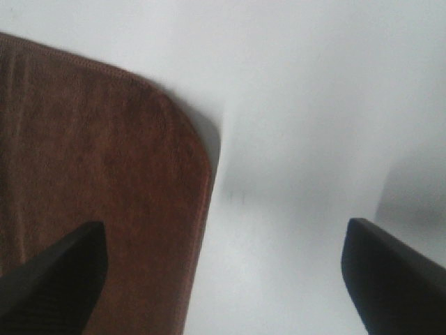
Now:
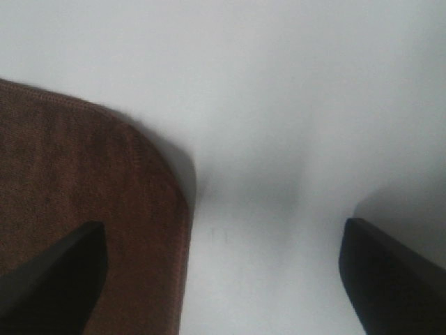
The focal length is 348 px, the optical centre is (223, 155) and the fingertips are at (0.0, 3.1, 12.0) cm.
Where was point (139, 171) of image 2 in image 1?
[168, 137]
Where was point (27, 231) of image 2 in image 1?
[58, 188]
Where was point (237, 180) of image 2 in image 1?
[258, 148]
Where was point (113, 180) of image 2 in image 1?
[144, 144]
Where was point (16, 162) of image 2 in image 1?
[52, 124]
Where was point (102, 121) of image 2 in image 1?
[138, 88]
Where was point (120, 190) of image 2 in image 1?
[150, 154]
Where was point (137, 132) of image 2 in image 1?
[170, 100]
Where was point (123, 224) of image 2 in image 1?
[150, 185]
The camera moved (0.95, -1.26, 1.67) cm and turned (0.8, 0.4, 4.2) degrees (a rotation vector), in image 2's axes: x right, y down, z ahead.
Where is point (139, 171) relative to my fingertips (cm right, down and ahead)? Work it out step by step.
In image 1: (168, 137)
Lens distortion: small
With the camera's turn undone = (168, 137) rotated by (-0.8, -0.4, -4.2) degrees = (165, 146)
Disparity in x = 165 - 139 = 26 px
Pixels from centre = 165 - 223 = -58 px
Depth = (focal length · move right - pixels from centre · move ahead) / disparity = (348 · 0.95 - (-58) · 1.67) / 26 = (330.6 - (-96.86)) / 26 = 427.46 / 26 = 16.4 cm
Right of the camera = (x - centre x) · depth / focal length = (139 - 223) · 16.4 / 348 = -4.0 cm
Down from the camera = (y - centre y) · depth / focal length = (171 - 155) · 16.4 / 348 = 0.8 cm
From the fingertips = (right, down, depth) - fingertips = (-4.0, 0.8, 16.4) - (0.0, 3.1, 12.0) = (-4.0, -2.3, 4.4) cm
Between the fingers? no
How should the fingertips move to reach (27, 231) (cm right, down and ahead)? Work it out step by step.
In image 1: (58, 188)
Lens distortion: small
With the camera's turn undone = (58, 188) rotated by (-0.8, -0.4, -4.2) degrees = (58, 205)
Disparity in x = 58 - 27 = 31 px
Pixels from centre = 58 - 223 = -165 px
Depth = (focal length · move right - pixels from centre · move ahead) / disparity = (348 · 0.95 - (-165) · 1.67) / 31 = (330.6 - (-275.55)) / 31 = 606.15 / 31 = 19.6 cm
Right of the camera ≈ -10.9 cm
Down from the camera ≈ 4.2 cm
From the fingertips = (right, down, depth) - fingertips = (-10.9, 4.2, 19.6) - (0.0, 3.1, 12.0) = (-10.9, 1.1, 7.6) cm
Between the fingers? no
